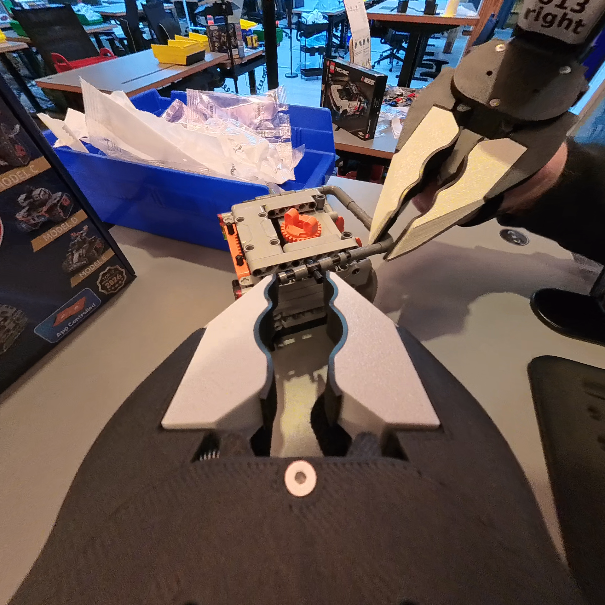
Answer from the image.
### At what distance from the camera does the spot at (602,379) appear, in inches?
8.0 inches

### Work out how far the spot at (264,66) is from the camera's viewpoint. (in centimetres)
323.1 centimetres

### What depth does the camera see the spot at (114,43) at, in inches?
131.1 inches

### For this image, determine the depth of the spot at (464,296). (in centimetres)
27.7 centimetres

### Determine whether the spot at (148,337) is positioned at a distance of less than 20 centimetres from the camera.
No

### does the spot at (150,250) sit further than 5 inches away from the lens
Yes

